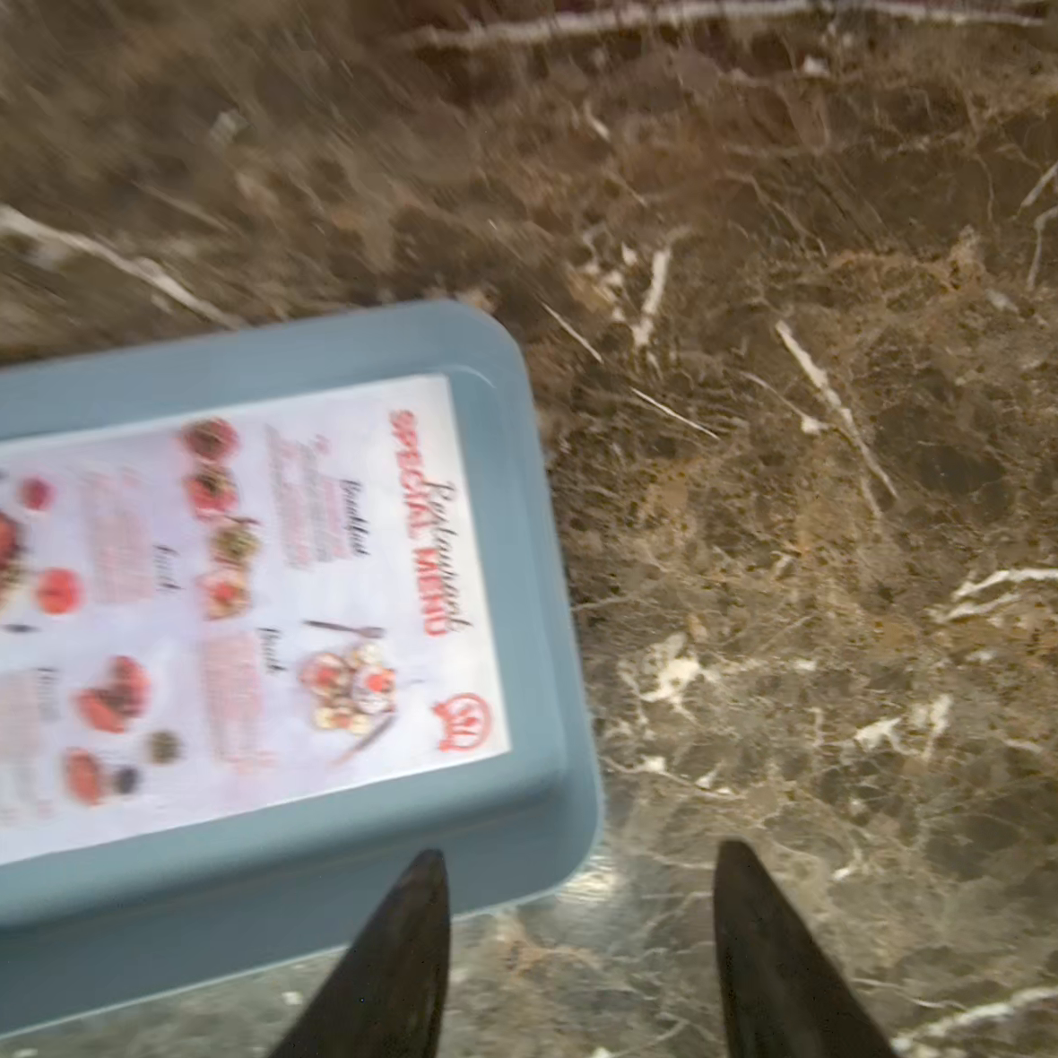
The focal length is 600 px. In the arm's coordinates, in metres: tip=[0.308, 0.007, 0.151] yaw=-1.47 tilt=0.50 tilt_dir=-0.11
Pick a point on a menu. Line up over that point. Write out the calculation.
Menu: pixel (185, 625)
Spot straight below the gripper: (542, 681)
Offset right in the image ≈ -0.133 m
Offset up in the image ≈ 0.021 m
Image right, in the arm's axes = (cos(yaw), sin(yaw)) = (cos(-1.47), sin(-1.47)) = (0.101, -0.995)
Image up, in the arm's axes = (-sin(yaw), cos(yaw)) = (0.995, 0.101)
Move = offset right * image right + offset up * image up = -0.133 * (0.101, -0.995) + 0.021 * (0.995, 0.101) = (0.007, 0.134) m
Target = tip + move = (0.308, 0.007) + (0.007, 0.134) = (0.315, 0.141) m
Distance to move = sqrt(0.007^2 + 0.134^2) = 0.134 m
Lined up before the move (within 0.02 m)? 0.134 >= 0.02, so no
